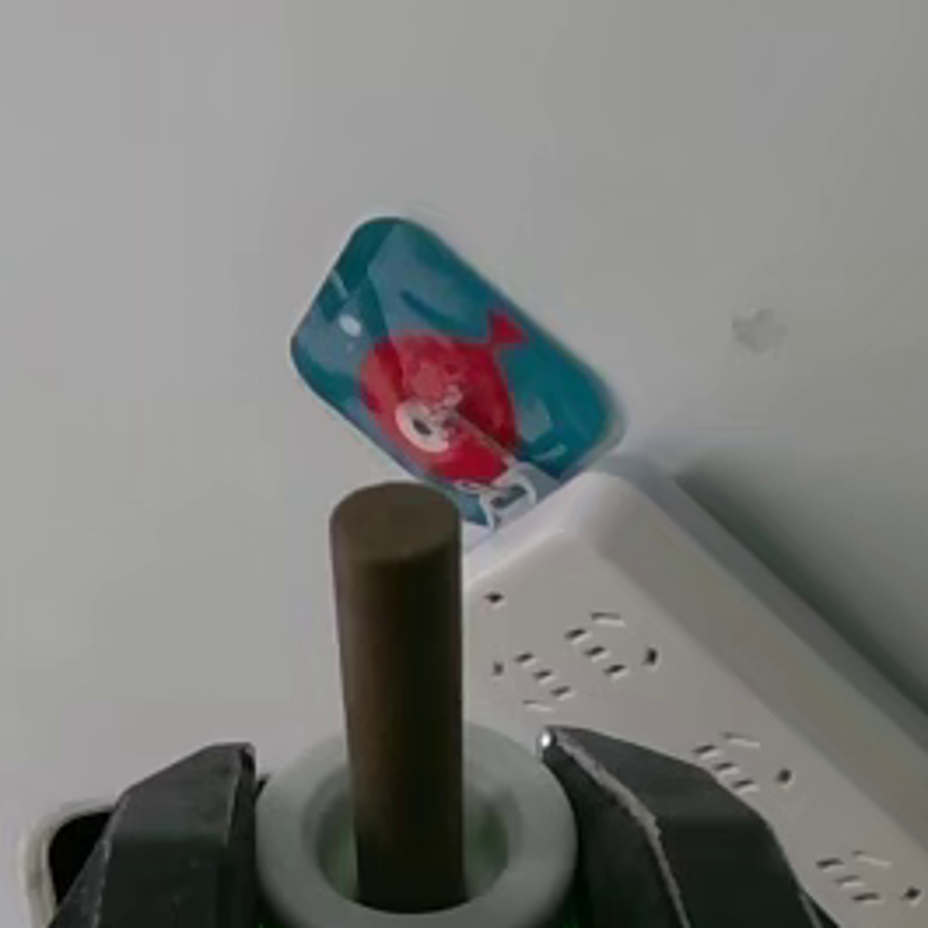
What's the span of the brown wick located at (390, 684) along its longest direction?
Answer:
3 centimetres
The brown wick located at (390, 684) is how far from the camera?
Answer:
8 centimetres
